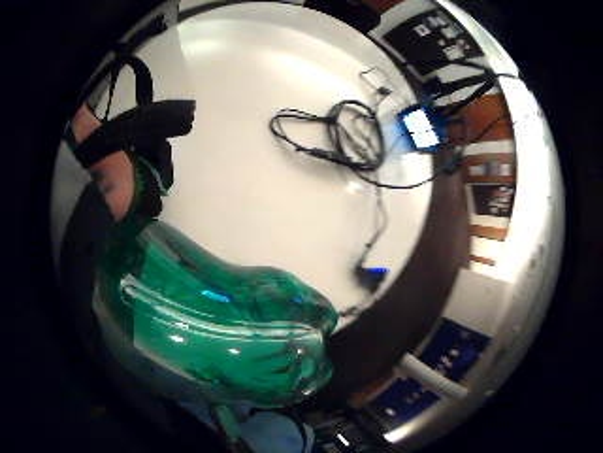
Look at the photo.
Q1. Need depth of point (221, 146) from the camera.
A1. In camera coordinates, point (221, 146) has a depth of 17 centimetres.

Q2. Need depth of point (221, 133) from the camera.
A2. In camera coordinates, point (221, 133) has a depth of 17 centimetres.

Q3. Need depth of point (281, 253) from the camera.
A3. In camera coordinates, point (281, 253) has a depth of 22 centimetres.

Q4. Need depth of point (179, 182) from the camera.
A4. In camera coordinates, point (179, 182) has a depth of 16 centimetres.

Q5. Need depth of point (179, 184) from the camera.
A5. In camera coordinates, point (179, 184) has a depth of 16 centimetres.

Q6. Need depth of point (306, 97) from the camera.
A6. In camera coordinates, point (306, 97) has a depth of 21 centimetres.

